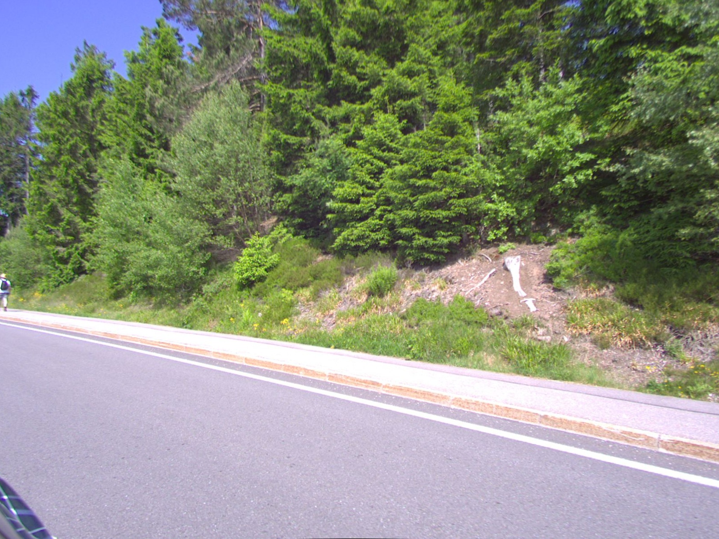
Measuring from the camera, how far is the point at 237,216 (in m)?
17.5

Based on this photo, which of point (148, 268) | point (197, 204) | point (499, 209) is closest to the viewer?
point (499, 209)

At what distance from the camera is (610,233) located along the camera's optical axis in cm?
950

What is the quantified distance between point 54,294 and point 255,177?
738 inches

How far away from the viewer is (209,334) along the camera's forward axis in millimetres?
11909

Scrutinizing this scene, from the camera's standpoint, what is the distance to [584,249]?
9577mm

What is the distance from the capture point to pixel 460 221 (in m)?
10.8

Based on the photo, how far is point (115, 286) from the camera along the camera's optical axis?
22.0m

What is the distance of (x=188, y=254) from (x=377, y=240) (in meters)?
6.84

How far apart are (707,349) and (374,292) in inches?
246

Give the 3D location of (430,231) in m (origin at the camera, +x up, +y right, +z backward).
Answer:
(0.91, 1.77, -11.11)

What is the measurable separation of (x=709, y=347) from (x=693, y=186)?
10.2 ft

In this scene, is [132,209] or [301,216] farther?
[132,209]

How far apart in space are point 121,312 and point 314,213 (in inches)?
369

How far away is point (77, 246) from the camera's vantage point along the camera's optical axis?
26909 mm

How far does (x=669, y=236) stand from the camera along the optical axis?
8.10 metres

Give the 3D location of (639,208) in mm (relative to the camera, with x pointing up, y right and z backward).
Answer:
(1292, 6113, -9834)

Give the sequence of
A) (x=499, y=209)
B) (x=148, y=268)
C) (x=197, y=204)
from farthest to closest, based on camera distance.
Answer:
(x=197, y=204), (x=148, y=268), (x=499, y=209)

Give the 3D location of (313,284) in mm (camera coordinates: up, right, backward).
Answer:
(-382, -1209, -11846)

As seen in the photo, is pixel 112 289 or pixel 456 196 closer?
pixel 456 196

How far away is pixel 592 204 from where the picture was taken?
34.8ft

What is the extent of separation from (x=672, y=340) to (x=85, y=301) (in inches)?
936
